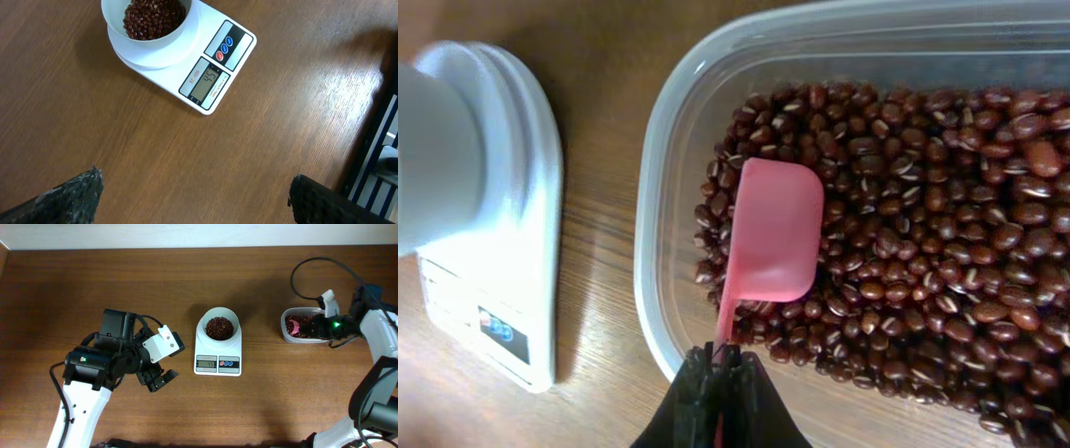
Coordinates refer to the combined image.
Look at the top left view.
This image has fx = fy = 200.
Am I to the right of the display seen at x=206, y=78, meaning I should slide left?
No
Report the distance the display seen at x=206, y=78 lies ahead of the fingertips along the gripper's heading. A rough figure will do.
Approximately 234mm
